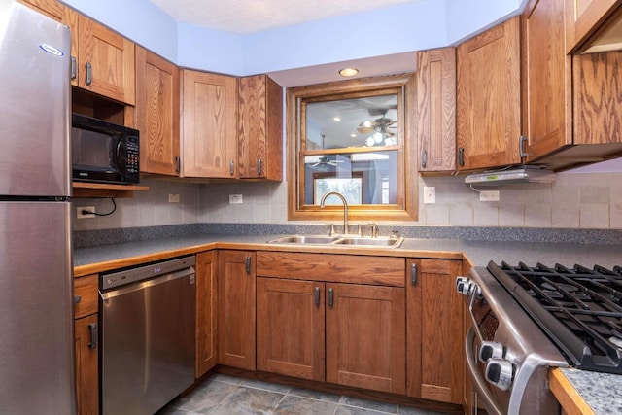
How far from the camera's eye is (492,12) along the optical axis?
5.24ft

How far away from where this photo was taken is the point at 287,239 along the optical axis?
7.47ft

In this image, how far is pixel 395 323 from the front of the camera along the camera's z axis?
5.58ft

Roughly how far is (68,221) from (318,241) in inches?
61.5

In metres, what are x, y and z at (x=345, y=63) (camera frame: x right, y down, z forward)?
(0.23, -0.97, 2.07)

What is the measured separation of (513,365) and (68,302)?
1.28m

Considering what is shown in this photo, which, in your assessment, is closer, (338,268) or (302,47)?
(338,268)

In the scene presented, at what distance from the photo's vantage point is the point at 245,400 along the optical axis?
1.79m

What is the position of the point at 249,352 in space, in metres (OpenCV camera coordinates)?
(-0.39, 0.93, 1.96)

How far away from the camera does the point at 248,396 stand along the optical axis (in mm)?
1838

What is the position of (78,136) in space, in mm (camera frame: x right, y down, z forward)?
(-1086, -331, 1430)

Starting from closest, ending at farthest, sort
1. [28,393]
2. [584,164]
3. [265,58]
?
[28,393] → [584,164] → [265,58]

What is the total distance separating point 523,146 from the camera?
1.51m

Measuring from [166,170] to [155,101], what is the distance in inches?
17.0

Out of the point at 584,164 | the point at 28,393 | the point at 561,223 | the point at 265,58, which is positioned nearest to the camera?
the point at 28,393

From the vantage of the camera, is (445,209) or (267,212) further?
(267,212)

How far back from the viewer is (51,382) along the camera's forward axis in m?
0.98

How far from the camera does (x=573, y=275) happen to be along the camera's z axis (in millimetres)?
994

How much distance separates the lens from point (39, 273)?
95 cm

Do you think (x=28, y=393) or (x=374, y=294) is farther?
(x=374, y=294)

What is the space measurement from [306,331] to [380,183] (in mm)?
1221

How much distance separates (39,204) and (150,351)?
937 millimetres

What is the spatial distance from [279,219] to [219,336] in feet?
3.21
